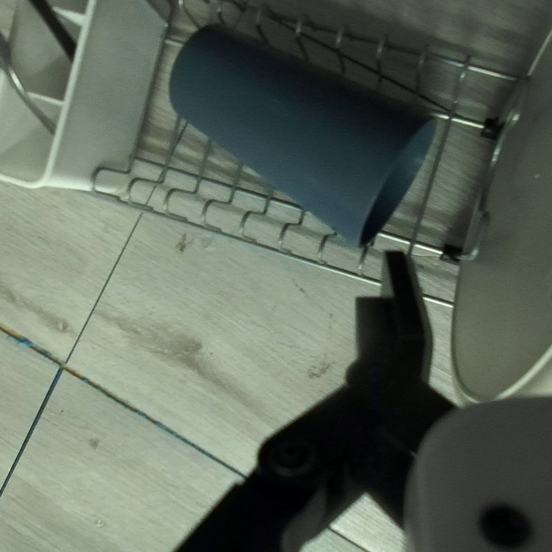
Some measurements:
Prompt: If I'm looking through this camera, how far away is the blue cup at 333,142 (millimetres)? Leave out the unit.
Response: 295

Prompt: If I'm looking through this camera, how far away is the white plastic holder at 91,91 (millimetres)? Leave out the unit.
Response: 327

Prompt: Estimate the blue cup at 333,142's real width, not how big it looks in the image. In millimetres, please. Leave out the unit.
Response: 70

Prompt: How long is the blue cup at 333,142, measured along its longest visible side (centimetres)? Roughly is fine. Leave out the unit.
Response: 16

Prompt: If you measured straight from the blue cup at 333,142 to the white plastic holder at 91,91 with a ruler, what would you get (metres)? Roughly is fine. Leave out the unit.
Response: 0.15

